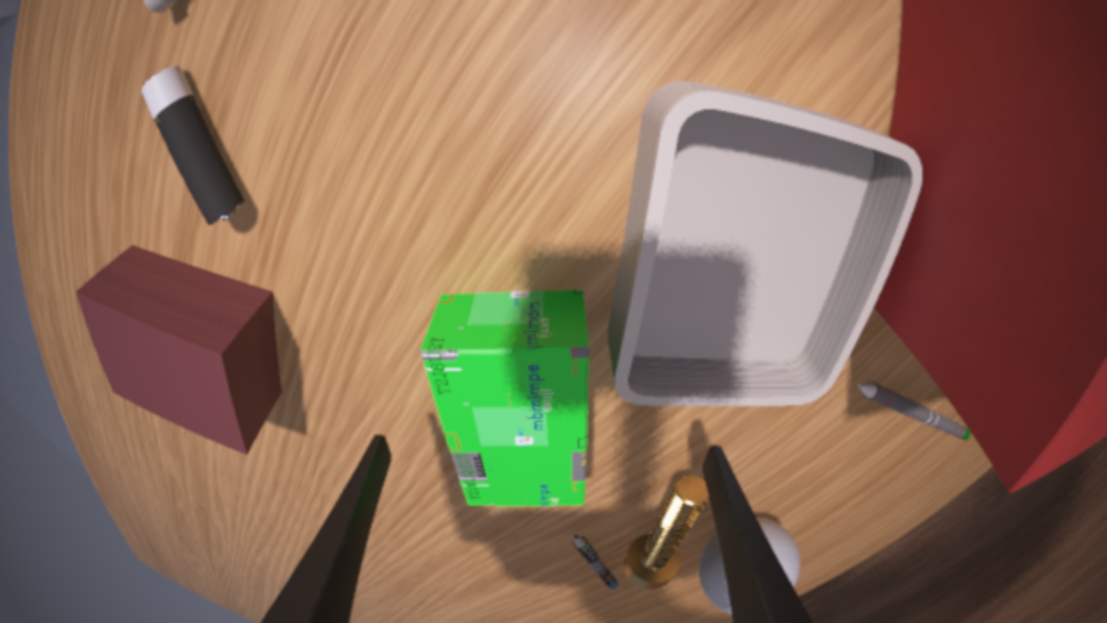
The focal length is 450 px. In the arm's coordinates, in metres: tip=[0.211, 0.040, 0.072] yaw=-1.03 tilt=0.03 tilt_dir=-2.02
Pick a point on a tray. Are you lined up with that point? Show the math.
Tray: pixel (751, 248)
Spot straight below the gripper: (547, 442)
Error right in the picture ≈ 0.059 m
Error up in the picture ≈ 0.055 m
Picture right, in the arm's axes = (cos(yaw), sin(yaw)) = (cos(-1.03), sin(-1.03)) = (0.515, -0.857)
Picture up, in the arm's axes = (-sin(yaw), cos(yaw)) = (0.857, 0.515)
Move = error right × picture right + error up × picture up = 0.059 × (0.515, -0.857) + 0.055 × (0.857, 0.515) = (0.078, -0.022) m
New position = tip + move = (0.211, 0.040) + (0.078, -0.022) = (0.289, 0.018) m
Distance to move = √(0.078² + (-0.022)²) = 0.081 m
Lined up (within 0.02 m)? 0.081 ≥ 0.02, so no
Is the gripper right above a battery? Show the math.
Battery: pixel (192, 144)
Spot straight below the gripper: (547, 442)
Error right in the picture ≈ -0.104 m
Error up in the picture ≈ 0.091 m
Picture right, in the arm's axes = (cos(yaw), sin(yaw)) = (cos(-1.03), sin(-1.03)) = (0.515, -0.857)
Picture up, in the arm's axes = (-sin(yaw), cos(yaw)) = (0.857, 0.515)
Move = error right × picture right + error up × picture up = -0.104 × (0.515, -0.857) + 0.091 × (0.857, 0.515) = (0.024, 0.136) m
New position = tip + move = (0.211, 0.040) + (0.024, 0.136) = (0.235, 0.176) m
Distance to move = √(0.024² + 0.136²) = 0.138 m
Lined up (within 0.02 m)? 0.138 ≥ 0.02, so no
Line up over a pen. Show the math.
Pen: pixel (595, 561)
Spot straight below the gripper: (547, 442)
Error right in the picture ≈ 0.031 m
Error up in the picture ≈ -0.141 m
Picture right, in the arm's axes = (cos(yaw), sin(yaw)) = (cos(-1.03), sin(-1.03)) = (0.515, -0.857)
Picture up, in the arm's axes = (-sin(yaw), cos(yaw)) = (0.857, 0.515)
Move = error right × picture right + error up × picture up = 0.031 × (0.515, -0.857) + (-0.141) × (0.857, 0.515) = (-0.105, -0.099) m
New position = tip + move = (0.211, 0.040) + (-0.105, -0.099) = (0.106, -0.059) m
Distance to move = √((-0.105)² + (-0.099)²) = 0.144 m
Lined up before moving (within 0.02 m)? 0.144 ≥ 0.02, so no
